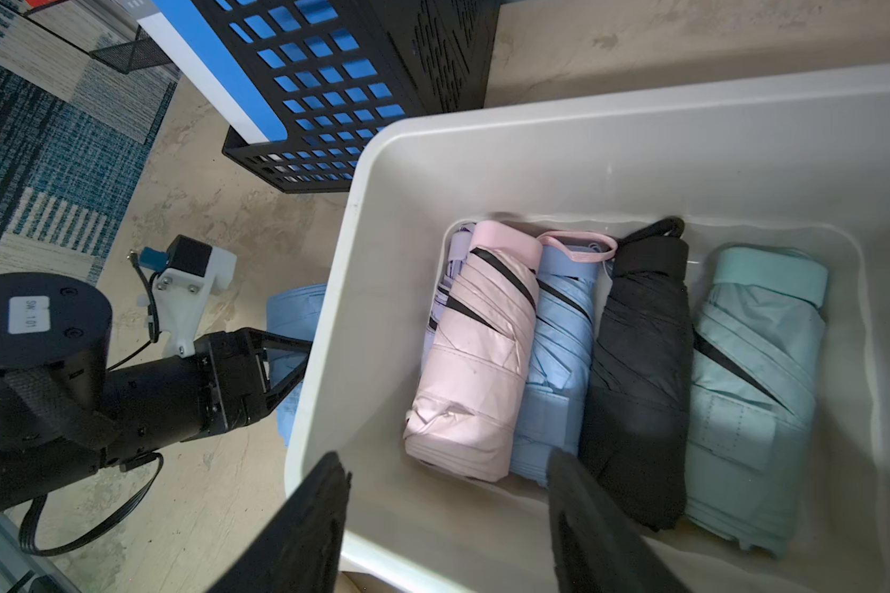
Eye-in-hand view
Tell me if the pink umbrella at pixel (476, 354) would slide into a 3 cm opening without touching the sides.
No

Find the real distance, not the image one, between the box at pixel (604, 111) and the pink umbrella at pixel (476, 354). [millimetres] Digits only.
142

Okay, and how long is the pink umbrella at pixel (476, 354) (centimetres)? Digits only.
15.4

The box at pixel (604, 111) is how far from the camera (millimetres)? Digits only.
176

